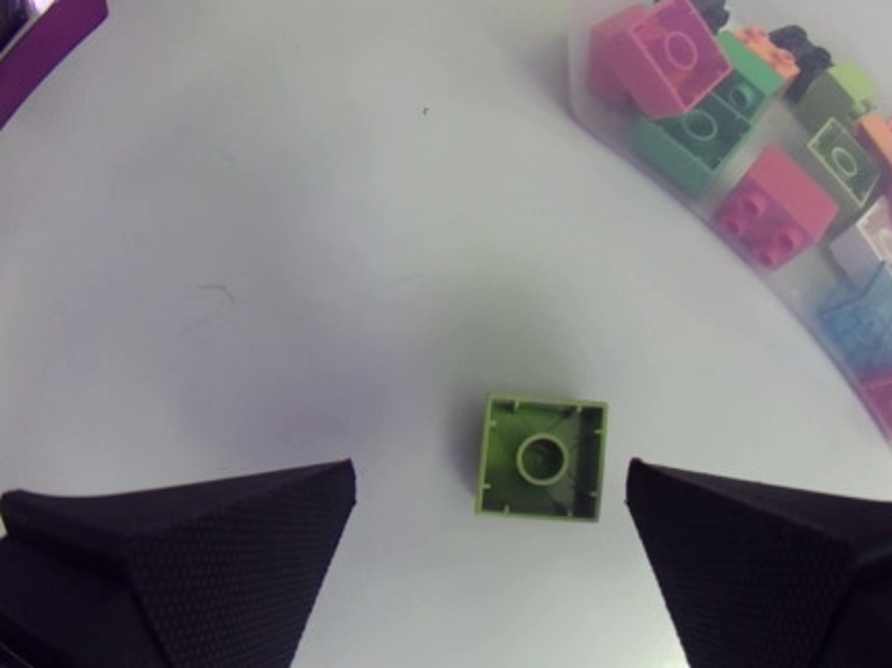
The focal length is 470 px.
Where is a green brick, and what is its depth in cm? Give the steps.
Location: (541, 456)
Edge pixels: (480, 453), (602, 462)
Size in the image = √((602 - 480)² + (462 - 453)²) = 122 px
Physical size ≈ 3.2 cm
Depth = focal length × physical size / size in the image = 470 × 3.2 / 122 = 12.3 cm
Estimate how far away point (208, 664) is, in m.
0.05
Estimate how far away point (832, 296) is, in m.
0.12
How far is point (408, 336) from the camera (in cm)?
14.7
